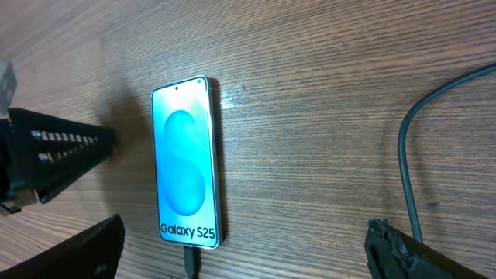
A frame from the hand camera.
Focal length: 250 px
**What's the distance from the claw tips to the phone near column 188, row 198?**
13.4 cm.

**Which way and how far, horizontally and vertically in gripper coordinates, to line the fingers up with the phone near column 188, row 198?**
Left: 5.0 cm, down: 6.7 cm.

